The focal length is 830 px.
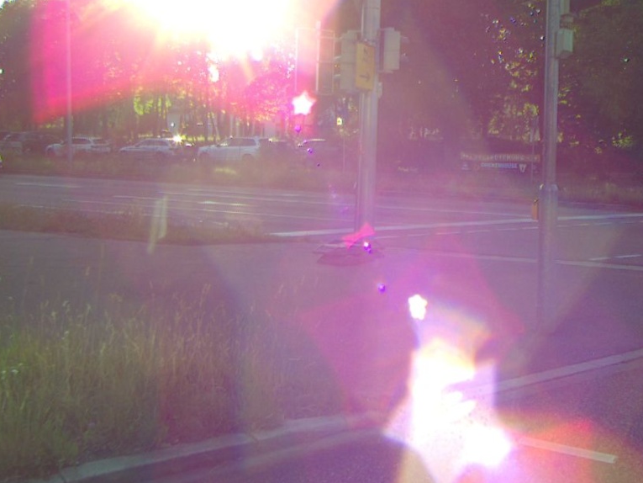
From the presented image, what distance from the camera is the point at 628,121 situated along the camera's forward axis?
123 feet

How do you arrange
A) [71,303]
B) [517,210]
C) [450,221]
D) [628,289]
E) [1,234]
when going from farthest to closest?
[517,210] > [450,221] > [1,234] > [628,289] > [71,303]

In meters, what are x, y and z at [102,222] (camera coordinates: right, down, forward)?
(-3.71, -0.32, 14.22)

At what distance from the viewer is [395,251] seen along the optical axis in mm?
12220

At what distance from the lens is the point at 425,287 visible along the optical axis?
8943 mm

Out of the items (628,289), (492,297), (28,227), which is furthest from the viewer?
(28,227)

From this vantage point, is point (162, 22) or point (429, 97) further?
point (162, 22)

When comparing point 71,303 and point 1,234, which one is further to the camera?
point 1,234

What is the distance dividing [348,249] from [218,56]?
62.0 meters

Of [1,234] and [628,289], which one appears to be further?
[1,234]

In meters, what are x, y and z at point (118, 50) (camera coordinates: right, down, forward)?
(-15.67, -14.27, 63.53)

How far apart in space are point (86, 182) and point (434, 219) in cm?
1376

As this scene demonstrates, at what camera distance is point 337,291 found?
8563 mm

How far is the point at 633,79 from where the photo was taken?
126ft

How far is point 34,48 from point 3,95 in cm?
855

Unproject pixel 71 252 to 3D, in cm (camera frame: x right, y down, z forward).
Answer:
(-325, 14, 1088)

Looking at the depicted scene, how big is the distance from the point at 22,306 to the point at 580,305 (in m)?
5.18

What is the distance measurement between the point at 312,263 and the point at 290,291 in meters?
2.10

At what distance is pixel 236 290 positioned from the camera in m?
8.43

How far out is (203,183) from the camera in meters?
26.7

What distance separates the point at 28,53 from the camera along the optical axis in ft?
227

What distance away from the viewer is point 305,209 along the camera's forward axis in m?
19.1

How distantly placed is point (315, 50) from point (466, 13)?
101 ft
